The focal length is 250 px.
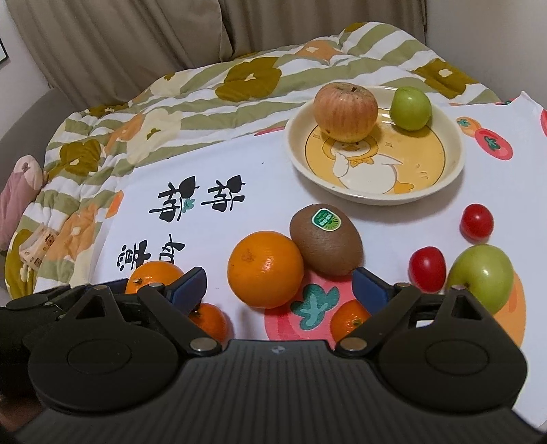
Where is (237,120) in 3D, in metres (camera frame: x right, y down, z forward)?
(-0.118, -0.275, 0.735)

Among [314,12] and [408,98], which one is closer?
[408,98]

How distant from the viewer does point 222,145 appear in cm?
35.3

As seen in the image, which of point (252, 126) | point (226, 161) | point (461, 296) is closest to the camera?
point (461, 296)

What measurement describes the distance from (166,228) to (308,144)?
0.193 metres

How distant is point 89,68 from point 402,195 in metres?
1.649

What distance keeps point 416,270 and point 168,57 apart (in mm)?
1400

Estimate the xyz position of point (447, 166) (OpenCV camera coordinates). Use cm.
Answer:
(17.7, -4.7, 21.8)

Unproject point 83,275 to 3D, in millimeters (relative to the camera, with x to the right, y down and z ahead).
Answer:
(-510, 171, 514)

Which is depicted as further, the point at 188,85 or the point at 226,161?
the point at 188,85

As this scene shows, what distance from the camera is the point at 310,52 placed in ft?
2.924

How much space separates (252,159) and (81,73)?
1.517 m

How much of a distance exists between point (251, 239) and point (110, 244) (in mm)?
223

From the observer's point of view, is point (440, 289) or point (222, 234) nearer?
point (440, 289)

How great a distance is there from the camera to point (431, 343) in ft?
0.166

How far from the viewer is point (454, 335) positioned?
0.167 ft

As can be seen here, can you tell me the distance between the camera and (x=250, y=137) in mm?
349

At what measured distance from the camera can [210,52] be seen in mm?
1005

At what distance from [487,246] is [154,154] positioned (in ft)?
2.751

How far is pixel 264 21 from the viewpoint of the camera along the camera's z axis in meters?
0.991

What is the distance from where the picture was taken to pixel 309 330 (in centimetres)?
17.7

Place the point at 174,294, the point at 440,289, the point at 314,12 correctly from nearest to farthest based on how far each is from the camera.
the point at 174,294
the point at 440,289
the point at 314,12

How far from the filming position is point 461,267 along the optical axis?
5.45 inches
